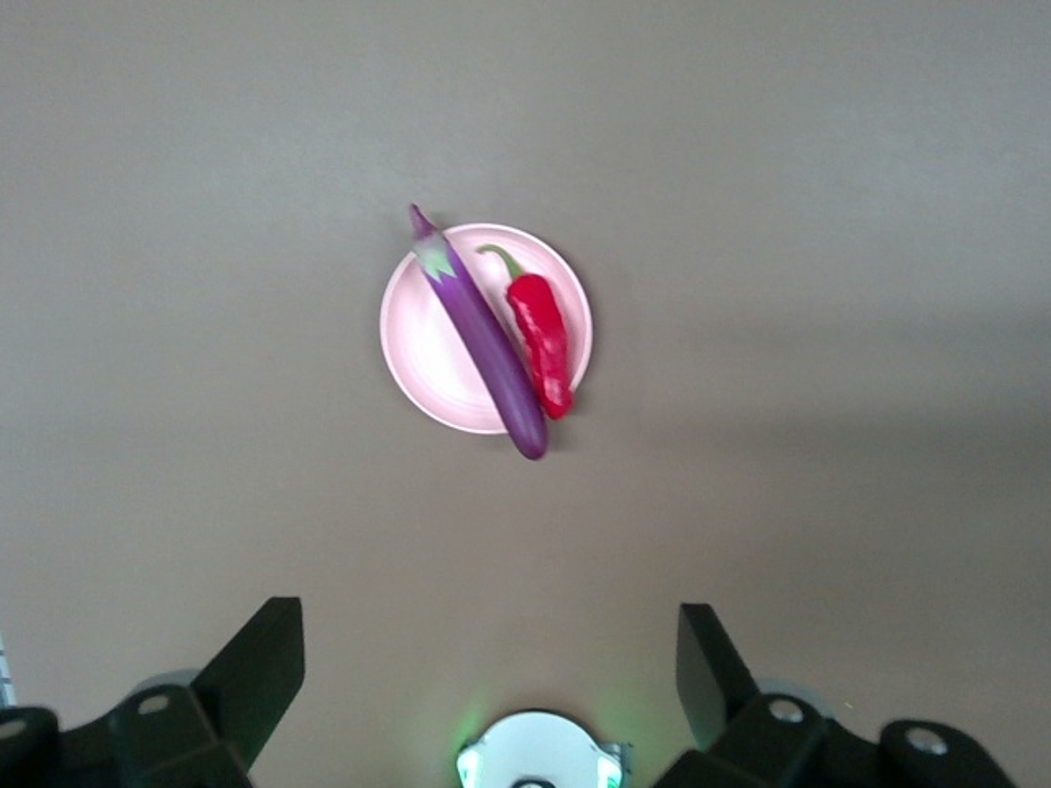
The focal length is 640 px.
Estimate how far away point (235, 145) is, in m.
0.598
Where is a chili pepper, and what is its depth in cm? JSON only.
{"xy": [531, 296], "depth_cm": 57.3}
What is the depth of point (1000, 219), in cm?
56.7
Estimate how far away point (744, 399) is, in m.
0.624
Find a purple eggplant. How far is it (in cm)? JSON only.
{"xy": [509, 384], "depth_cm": 57.9}
